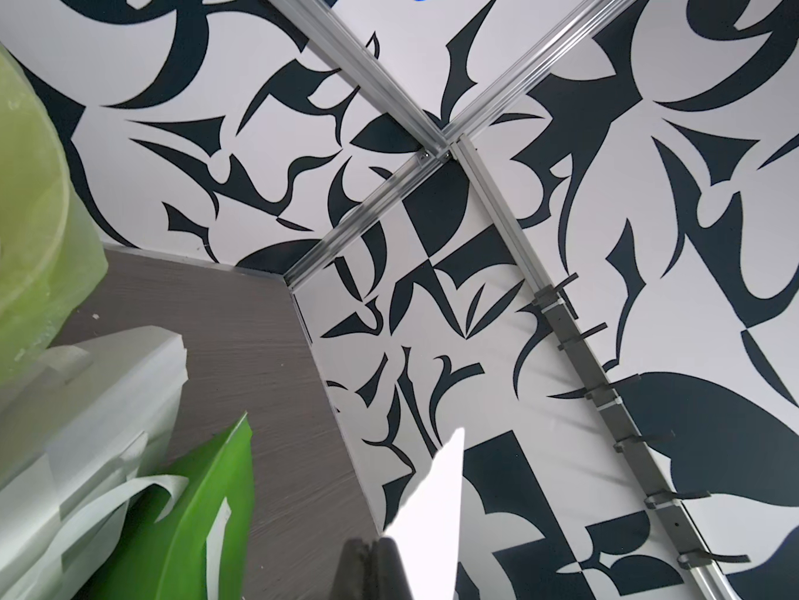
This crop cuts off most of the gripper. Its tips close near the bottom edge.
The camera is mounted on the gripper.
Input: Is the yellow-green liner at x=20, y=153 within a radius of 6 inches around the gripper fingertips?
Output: No.
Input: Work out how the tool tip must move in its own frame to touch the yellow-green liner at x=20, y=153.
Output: Left: 7.9 inches, up: 3.0 inches, forward: 7.4 inches.
